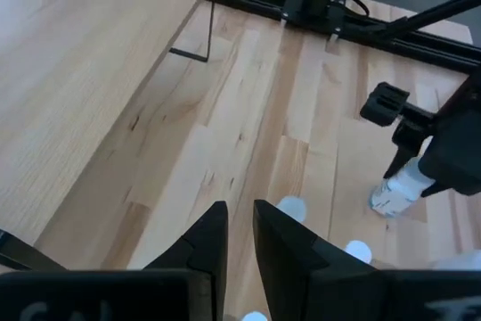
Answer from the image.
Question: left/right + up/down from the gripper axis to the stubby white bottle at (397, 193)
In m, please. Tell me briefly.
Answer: Shift 0.205 metres to the right and 0.091 metres down.

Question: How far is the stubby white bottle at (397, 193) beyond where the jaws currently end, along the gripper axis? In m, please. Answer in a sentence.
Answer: The fingertips would draw even with the stubby white bottle at (397, 193) after a forward move of 0.207 metres.

